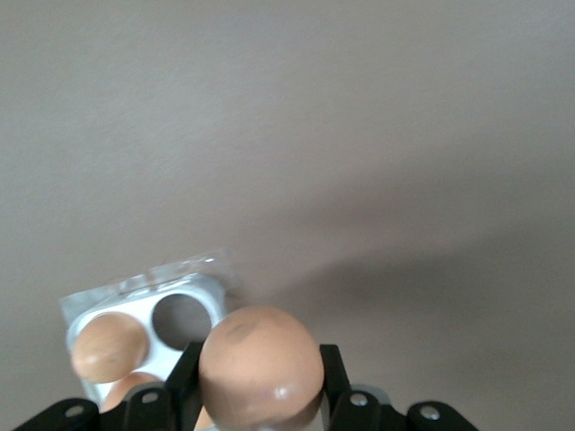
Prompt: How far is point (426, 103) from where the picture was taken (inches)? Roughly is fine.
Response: The camera is 10 inches from point (426, 103).

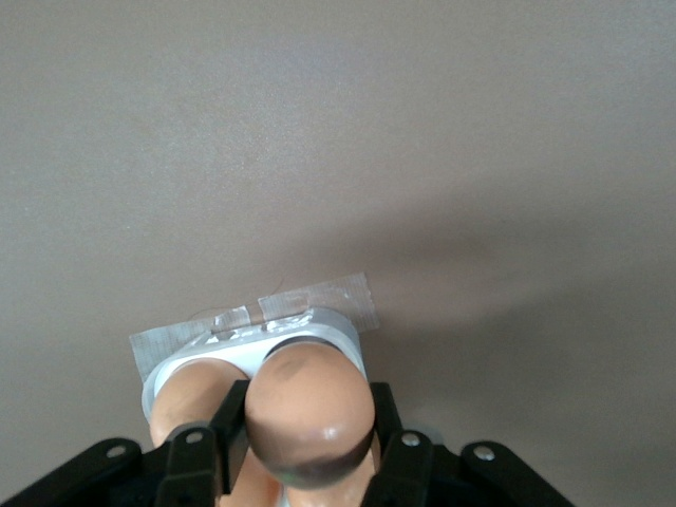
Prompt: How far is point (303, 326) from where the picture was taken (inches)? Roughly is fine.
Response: The camera is 7 inches from point (303, 326).

